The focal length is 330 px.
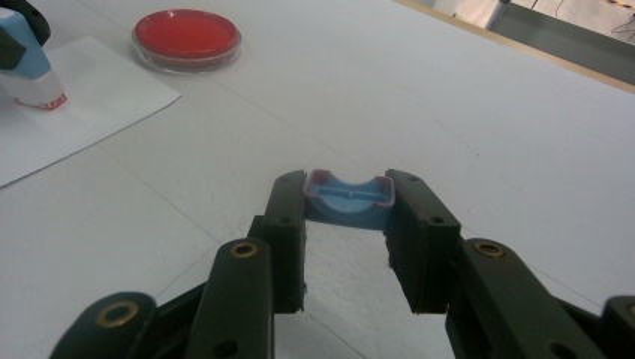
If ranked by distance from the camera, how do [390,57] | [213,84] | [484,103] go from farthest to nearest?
[390,57]
[484,103]
[213,84]

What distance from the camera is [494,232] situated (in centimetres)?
18.1

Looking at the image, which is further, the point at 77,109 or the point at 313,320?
the point at 77,109

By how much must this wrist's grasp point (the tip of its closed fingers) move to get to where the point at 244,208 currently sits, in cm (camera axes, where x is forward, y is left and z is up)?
(5.3, 4.5, -0.9)

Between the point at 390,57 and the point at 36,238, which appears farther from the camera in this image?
the point at 390,57

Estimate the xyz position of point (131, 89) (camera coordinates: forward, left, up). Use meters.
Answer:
(0.214, 0.123, 0.060)

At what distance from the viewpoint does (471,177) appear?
21.0cm

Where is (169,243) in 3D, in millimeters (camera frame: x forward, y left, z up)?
(147, 66, -29)

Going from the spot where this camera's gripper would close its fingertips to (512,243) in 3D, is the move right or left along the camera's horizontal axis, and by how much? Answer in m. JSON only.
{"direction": "right", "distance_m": 0.099}

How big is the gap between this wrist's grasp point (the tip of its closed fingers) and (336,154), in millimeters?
94

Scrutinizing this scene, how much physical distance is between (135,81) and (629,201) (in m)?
0.346

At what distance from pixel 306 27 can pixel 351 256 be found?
0.251 m

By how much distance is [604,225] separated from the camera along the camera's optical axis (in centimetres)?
20.0

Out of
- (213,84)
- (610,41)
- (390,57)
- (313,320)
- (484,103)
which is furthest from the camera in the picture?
(610,41)

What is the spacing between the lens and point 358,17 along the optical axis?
35.9cm

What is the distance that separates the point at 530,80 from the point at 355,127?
0.219m

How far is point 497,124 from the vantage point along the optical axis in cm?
25.7

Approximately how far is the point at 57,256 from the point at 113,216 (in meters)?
0.026

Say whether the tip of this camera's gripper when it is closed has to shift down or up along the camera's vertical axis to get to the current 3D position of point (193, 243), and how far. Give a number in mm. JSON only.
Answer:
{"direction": "down", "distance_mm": 23}

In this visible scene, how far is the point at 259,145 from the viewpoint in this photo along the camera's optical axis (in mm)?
199

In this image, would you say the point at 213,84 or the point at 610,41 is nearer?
the point at 213,84

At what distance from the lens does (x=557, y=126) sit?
0.889 feet

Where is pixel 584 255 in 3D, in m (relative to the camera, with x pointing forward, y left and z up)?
(0.181, -0.150, -0.043)

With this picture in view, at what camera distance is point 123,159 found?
0.175m

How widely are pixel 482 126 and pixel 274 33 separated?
0.199 metres

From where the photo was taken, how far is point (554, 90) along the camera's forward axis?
31.5 cm

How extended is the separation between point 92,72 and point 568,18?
6.193ft
